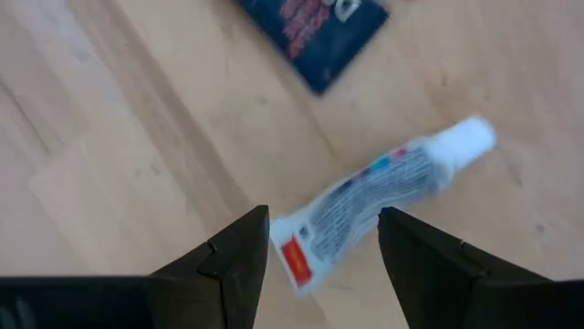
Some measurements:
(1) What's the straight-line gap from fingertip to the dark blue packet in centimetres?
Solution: Looks like 7.7 cm.
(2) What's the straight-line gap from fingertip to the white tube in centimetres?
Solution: Looks like 1.4 cm.
